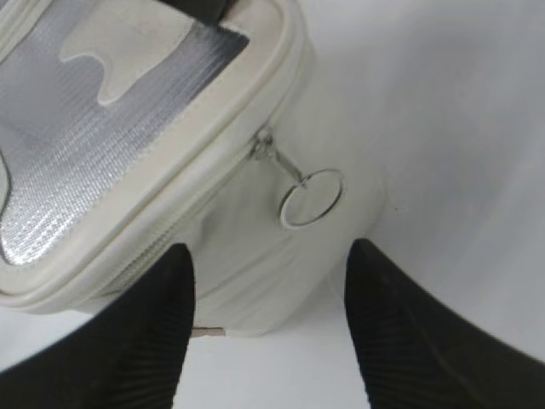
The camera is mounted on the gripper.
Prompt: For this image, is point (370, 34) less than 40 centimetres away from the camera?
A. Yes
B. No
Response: A

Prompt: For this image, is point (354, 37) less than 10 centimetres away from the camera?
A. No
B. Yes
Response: A

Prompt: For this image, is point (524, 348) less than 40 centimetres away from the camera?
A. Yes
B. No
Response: A

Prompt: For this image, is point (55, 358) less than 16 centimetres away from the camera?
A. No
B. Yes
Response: B

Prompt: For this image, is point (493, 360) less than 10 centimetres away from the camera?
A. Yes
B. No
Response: A

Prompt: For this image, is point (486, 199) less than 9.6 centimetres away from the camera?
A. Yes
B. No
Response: B

